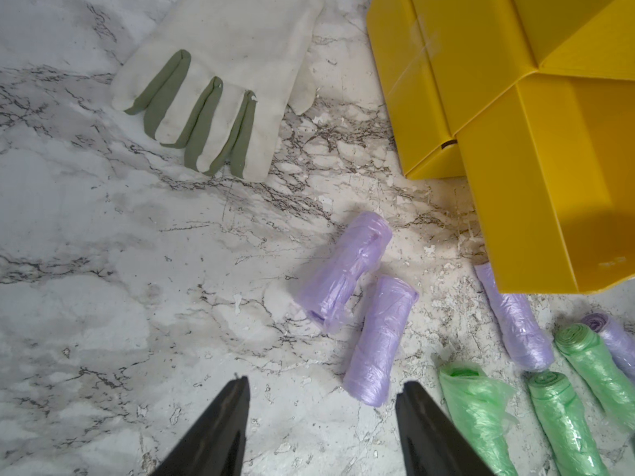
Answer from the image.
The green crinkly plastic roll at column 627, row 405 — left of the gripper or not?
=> No
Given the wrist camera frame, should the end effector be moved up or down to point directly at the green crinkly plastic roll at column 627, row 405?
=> Down
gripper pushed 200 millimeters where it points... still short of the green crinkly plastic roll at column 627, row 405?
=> No
